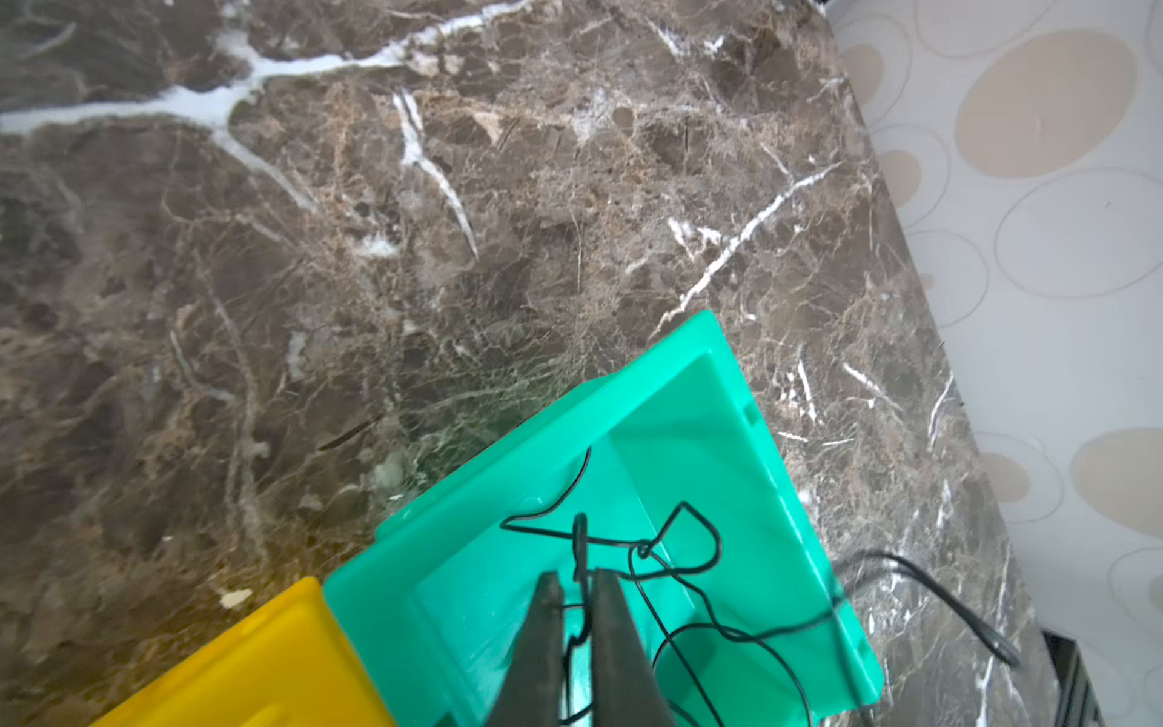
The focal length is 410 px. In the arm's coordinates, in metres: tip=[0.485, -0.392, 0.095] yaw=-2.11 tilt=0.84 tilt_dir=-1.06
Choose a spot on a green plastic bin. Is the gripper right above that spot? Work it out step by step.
Green plastic bin: at (430, 599)
Where the gripper would land: (481, 549)
Gap right in the picture: about -0.017 m
Gap up in the picture: about -0.014 m
Picture right, in the arm's axes = (cos(yaw), sin(yaw)) = (cos(-2.11), sin(-2.11)) = (-0.513, -0.858)
Picture up, in the arm's axes = (-sin(yaw), cos(yaw)) = (0.858, -0.513)
Move = gap right * picture right + gap up * picture up = -0.017 * (-0.513, -0.858) + (-0.014) * (0.858, -0.513) = (-0.003, 0.022) m
Goal = tip + move = (0.485, -0.392) + (-0.003, 0.022) = (0.482, -0.370) m
Distance to move = sqrt((-0.003)^2 + 0.022^2) = 0.022 m
Lined up (within 0.02 m)? 0.022 >= 0.02, so no
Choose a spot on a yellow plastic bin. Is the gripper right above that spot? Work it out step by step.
Yellow plastic bin: at (276, 672)
Where the gripper would land: (481, 549)
Gap right in the picture: about -0.055 m
Gap up in the picture: about -0.003 m
Picture right, in the arm's axes = (cos(yaw), sin(yaw)) = (cos(-2.11), sin(-2.11)) = (-0.513, -0.858)
Picture up, in the arm's axes = (-sin(yaw), cos(yaw)) = (0.858, -0.513)
Move = gap right * picture right + gap up * picture up = -0.055 * (-0.513, -0.858) + (-0.003) * (0.858, -0.513) = (0.026, 0.049) m
Goal = tip + move = (0.485, -0.392) + (0.026, 0.049) = (0.511, -0.343) m
Distance to move = sqrt(0.026^2 + 0.049^2) = 0.055 m
Lined up (within 0.02 m)? 0.055 >= 0.02, so no
